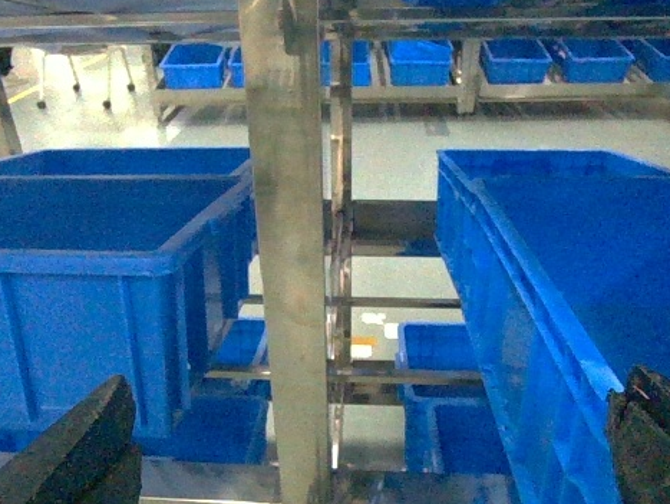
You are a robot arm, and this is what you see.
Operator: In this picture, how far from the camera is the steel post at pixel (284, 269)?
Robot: about 32.8cm
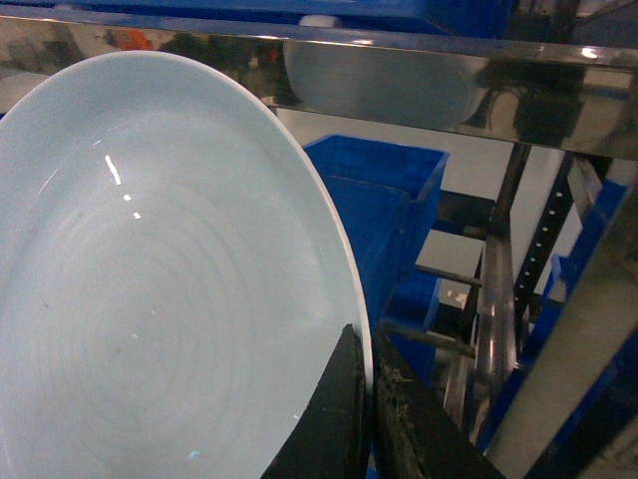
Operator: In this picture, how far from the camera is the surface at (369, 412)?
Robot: about 8.7cm
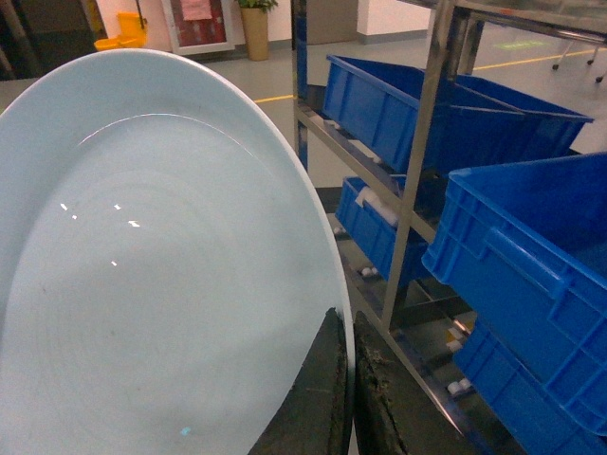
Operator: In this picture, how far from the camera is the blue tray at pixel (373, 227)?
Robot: about 121.2cm
